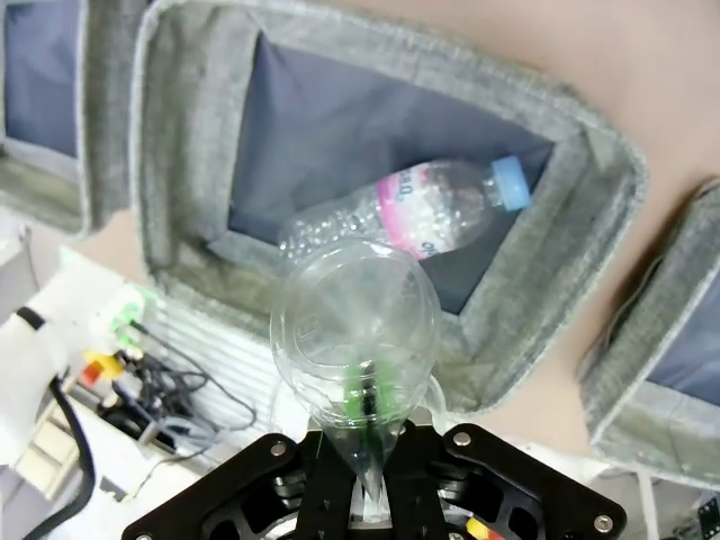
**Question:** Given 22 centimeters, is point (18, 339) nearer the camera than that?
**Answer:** no

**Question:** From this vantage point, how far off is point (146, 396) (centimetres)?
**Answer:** 77.4 centimeters

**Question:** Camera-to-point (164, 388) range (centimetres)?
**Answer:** 74.6 centimeters

